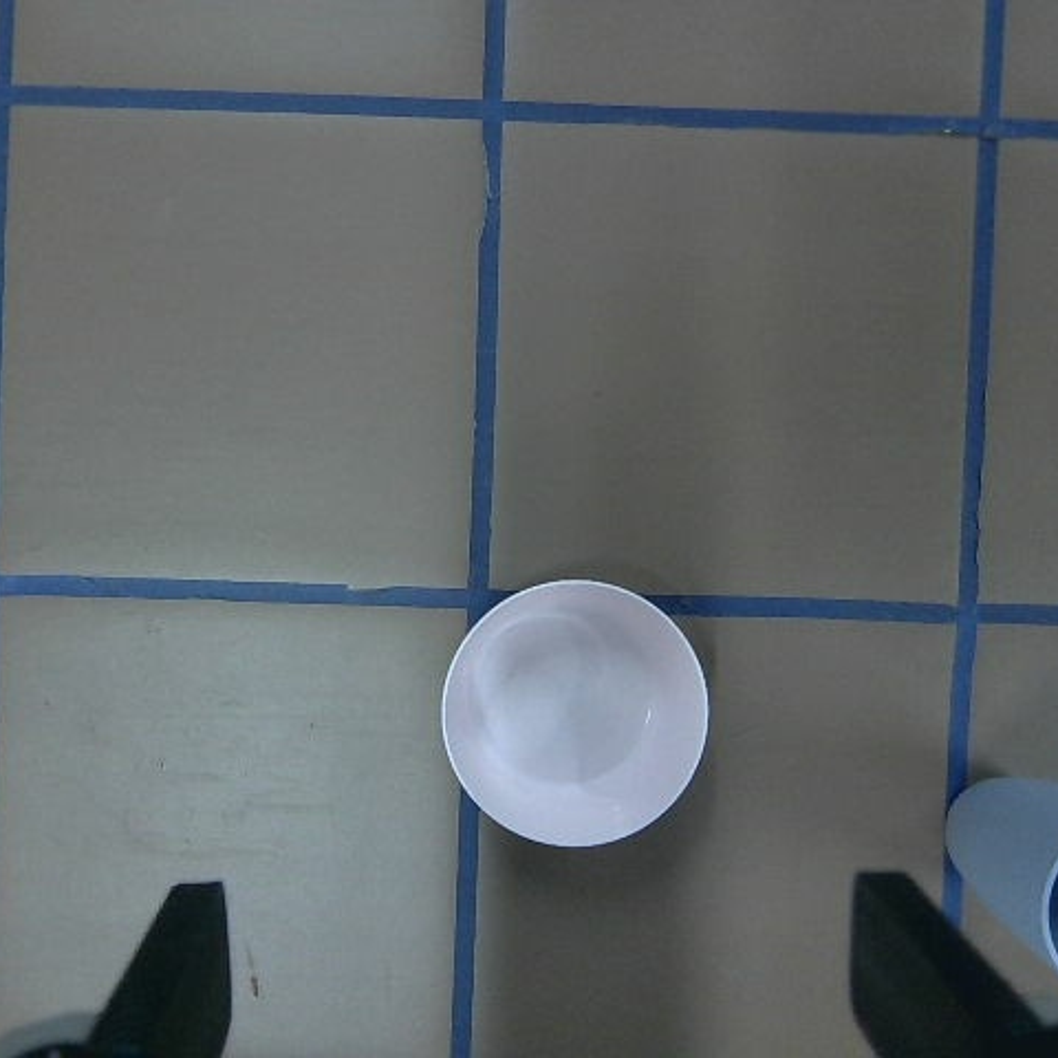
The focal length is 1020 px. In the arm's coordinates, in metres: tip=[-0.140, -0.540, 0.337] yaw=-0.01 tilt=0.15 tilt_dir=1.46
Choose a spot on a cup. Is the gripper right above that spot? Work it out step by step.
Cup: at (1028, 838)
Spot straight below the gripper: (476, 676)
Offset right in the picture ≈ 0.229 m
Offset up in the picture ≈ -0.067 m
Picture right, in the arm's axes = (cos(yaw), sin(yaw)) = (cos(-0.01), sin(-0.01)) = (1.000, -0.010)
Picture up, in the arm's axes = (-sin(yaw), cos(yaw)) = (0.010, 1.000)
Move = offset right × picture right + offset up × picture up = 0.229 × (1.000, -0.010) + (-0.067) × (0.010, 1.000) = (0.228, -0.069) m
Target = tip + move = (-0.140, -0.540) + (0.228, -0.069) = (0.088, -0.609) m
Length of the move = √(0.228² + (-0.069)²) = 0.238 m
Lined up (within 0.02 m)? 0.238 ≥ 0.02, so no
